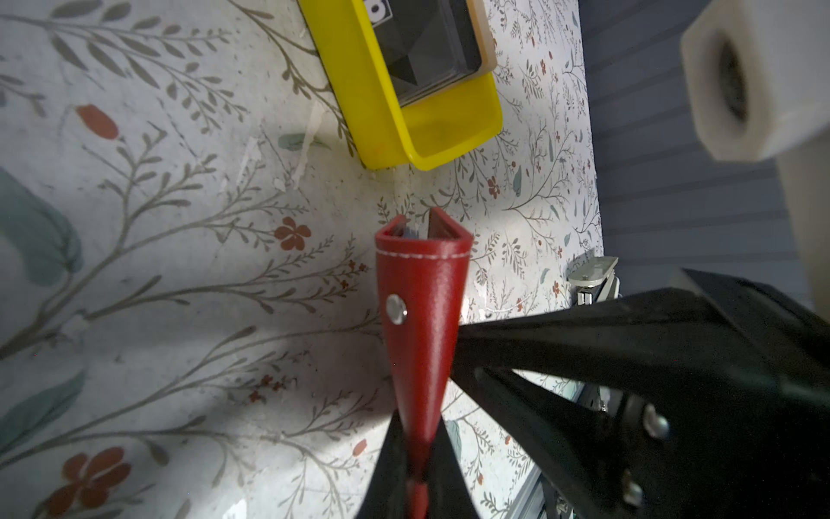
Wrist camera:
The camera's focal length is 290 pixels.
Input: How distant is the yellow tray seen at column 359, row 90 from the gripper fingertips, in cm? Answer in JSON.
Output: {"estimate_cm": 12.5}
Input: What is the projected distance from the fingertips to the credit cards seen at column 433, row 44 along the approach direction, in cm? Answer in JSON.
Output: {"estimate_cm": 9.3}
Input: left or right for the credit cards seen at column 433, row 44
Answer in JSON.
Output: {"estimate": "right"}
